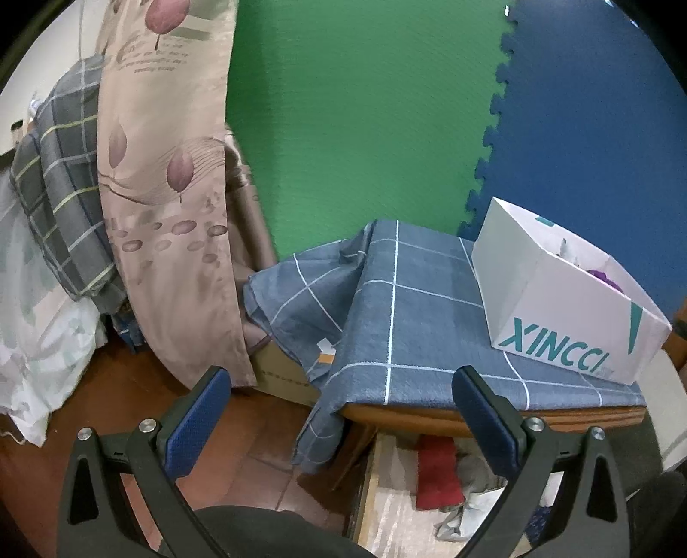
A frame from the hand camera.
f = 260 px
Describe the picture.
A white box with teal lettering sits on a table covered by a blue checked cloth, with green and blue mats behind it, a patterned curtain to the left, and two gripper jaws in the foreground.
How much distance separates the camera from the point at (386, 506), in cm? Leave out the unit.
27.2
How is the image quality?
The scene is evenly lit and mostly clear, with wide-angle distortion and dark corners.
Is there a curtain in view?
Yes, a patterned curtain hangs on the left.
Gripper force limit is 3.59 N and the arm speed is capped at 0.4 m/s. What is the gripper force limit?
3.59 N
